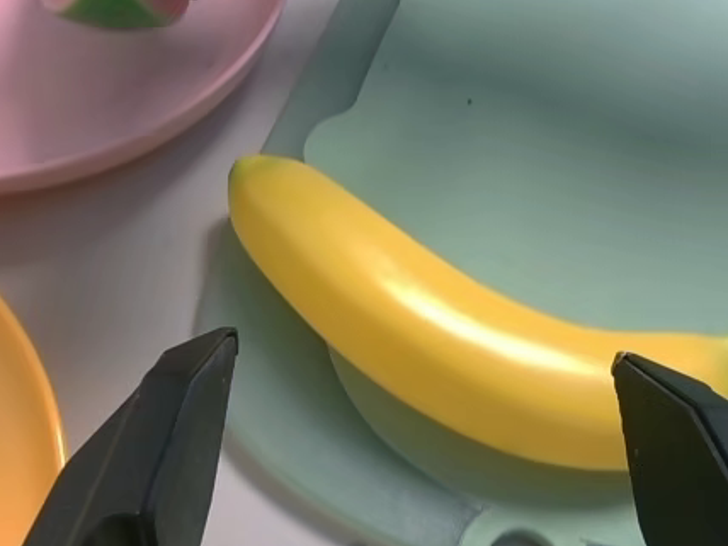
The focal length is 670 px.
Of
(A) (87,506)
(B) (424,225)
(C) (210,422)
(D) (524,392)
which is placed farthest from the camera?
(B) (424,225)

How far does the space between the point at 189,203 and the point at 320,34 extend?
0.09 meters

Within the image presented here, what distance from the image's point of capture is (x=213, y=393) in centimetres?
11.0

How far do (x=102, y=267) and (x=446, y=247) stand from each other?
4.11 inches

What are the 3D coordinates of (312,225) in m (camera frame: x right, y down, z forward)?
(-0.013, -0.012, 0.172)

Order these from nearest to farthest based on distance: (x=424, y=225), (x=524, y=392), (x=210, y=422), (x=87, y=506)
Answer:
1. (x=87, y=506)
2. (x=210, y=422)
3. (x=524, y=392)
4. (x=424, y=225)

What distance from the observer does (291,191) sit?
17.9 centimetres

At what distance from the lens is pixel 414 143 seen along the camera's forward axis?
0.23 metres

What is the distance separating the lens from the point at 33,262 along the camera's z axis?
8.01 inches

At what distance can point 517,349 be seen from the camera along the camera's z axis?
0.16 metres

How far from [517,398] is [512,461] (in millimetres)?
28

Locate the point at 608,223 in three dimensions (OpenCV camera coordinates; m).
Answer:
(0.079, -0.016, 0.219)

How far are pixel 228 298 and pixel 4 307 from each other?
5.9 cm

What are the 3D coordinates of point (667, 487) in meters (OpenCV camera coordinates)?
(0.047, 0.033, 0.100)

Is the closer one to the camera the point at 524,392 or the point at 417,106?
the point at 524,392

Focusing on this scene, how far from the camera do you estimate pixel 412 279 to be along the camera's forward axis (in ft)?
0.54

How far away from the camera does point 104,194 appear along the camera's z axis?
0.711 feet

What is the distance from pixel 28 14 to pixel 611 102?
0.708 ft

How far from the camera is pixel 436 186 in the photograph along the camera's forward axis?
0.730 ft

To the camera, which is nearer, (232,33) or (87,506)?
(87,506)

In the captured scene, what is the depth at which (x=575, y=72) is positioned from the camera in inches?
10.09
